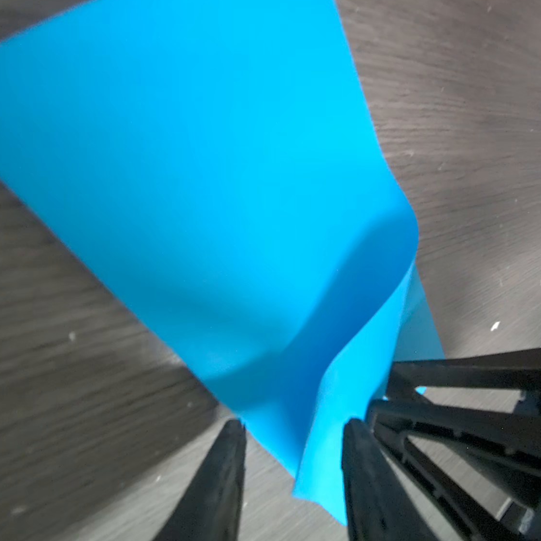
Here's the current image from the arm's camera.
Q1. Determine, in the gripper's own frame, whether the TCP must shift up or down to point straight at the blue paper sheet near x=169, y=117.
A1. up

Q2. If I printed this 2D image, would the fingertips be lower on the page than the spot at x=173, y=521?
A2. no

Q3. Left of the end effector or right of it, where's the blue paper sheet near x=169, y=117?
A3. left

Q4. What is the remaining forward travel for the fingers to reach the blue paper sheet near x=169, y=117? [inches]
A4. 0.9 inches

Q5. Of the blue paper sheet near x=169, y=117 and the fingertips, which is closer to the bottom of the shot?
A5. the fingertips

